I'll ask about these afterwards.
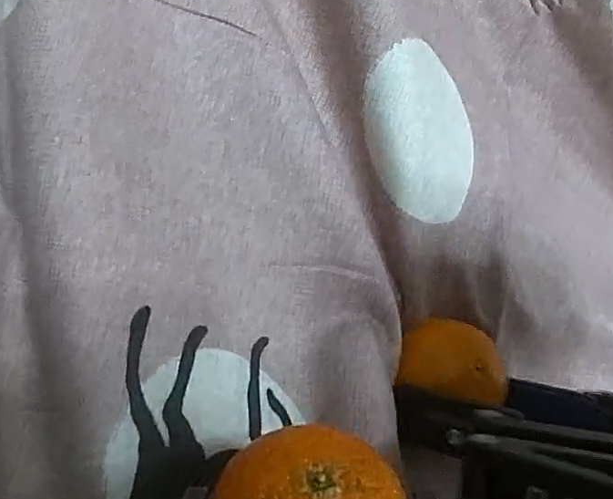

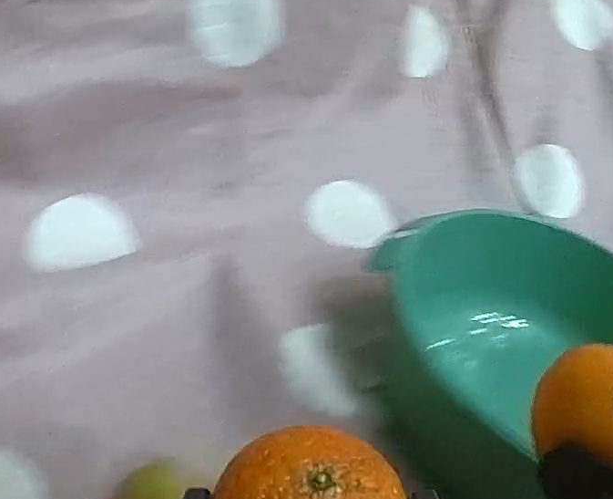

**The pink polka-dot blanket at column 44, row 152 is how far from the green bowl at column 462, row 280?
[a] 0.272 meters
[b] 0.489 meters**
a

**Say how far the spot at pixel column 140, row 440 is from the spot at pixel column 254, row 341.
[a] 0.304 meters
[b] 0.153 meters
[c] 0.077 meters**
c

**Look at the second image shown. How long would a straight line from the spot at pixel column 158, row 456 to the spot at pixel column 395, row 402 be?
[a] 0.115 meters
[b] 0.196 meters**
a

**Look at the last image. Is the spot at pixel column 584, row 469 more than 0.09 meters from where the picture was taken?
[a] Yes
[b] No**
a

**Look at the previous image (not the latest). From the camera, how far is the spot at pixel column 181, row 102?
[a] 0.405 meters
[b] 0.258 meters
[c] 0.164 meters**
c

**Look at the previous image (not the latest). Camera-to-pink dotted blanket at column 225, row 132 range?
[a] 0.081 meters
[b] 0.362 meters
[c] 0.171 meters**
c

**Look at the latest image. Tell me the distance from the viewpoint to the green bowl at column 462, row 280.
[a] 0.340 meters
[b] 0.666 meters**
a

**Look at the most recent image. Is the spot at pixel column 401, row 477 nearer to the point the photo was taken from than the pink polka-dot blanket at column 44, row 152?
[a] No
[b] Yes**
b

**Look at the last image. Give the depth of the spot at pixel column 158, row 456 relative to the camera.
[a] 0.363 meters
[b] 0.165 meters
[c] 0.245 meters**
c

